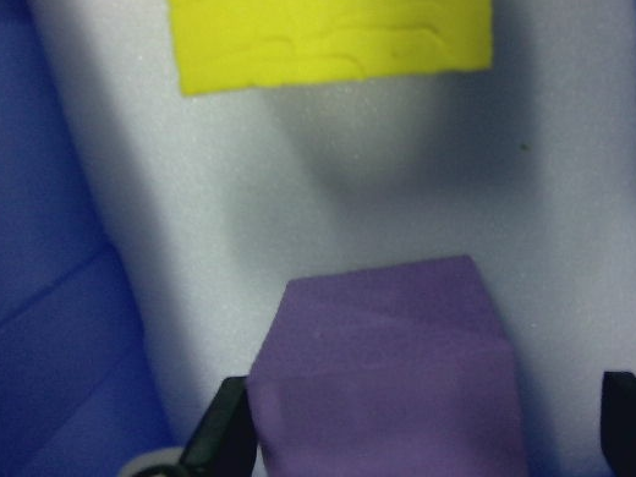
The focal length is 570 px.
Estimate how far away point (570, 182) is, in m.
0.174
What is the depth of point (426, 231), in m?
0.178
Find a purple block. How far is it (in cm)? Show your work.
Pixel: (389, 379)
Edge pixels: (250, 393), (515, 364)
Size in the image = sqrt((515 - 250)**2 + (393 - 364)**2) = 267 px
Physical size ~ 5.8 cm
Depth = focal length * physical size / size in the image = 570 * 5.8 / 267 = 12.4 cm
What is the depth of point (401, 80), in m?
0.168
